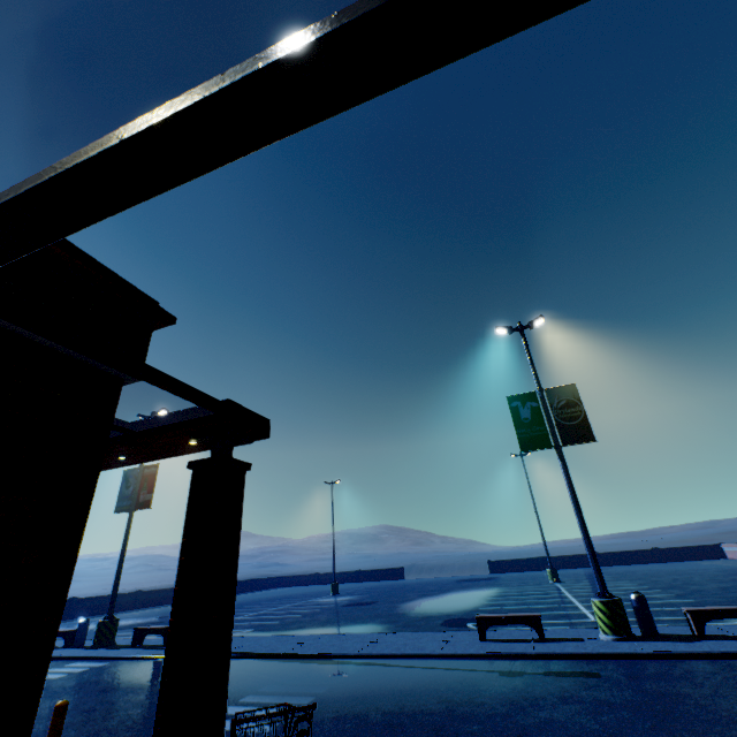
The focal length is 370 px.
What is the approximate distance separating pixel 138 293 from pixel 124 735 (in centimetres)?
773

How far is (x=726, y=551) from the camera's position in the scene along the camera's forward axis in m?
38.8

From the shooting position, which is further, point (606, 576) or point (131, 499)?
point (606, 576)

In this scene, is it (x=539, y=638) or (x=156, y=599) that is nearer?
(x=539, y=638)

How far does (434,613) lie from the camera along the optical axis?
682 inches

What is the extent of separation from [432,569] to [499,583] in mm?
29450

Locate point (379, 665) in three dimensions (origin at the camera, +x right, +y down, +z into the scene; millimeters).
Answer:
(279, 7557, 9391)

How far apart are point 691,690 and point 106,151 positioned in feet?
34.2

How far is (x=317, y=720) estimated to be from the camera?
6.32 meters

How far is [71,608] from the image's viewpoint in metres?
29.5

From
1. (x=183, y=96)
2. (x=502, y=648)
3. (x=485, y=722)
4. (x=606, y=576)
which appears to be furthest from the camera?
(x=606, y=576)

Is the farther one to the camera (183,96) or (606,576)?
(606,576)

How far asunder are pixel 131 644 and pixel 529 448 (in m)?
16.5

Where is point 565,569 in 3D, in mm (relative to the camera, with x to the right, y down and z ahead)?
(22878, 23278, 42688)

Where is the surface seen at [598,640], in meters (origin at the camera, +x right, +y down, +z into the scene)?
(5.94, 7.04, 9.52)

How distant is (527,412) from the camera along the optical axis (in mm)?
12773

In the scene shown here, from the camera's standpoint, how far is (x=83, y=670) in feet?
37.2

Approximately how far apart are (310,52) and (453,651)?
12.2m

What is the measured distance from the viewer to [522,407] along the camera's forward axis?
12922mm

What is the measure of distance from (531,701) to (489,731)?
57.4 inches

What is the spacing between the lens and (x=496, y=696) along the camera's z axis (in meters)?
6.75

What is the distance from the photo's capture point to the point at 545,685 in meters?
7.07

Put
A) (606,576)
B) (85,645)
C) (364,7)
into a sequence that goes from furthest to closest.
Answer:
1. (606,576)
2. (85,645)
3. (364,7)
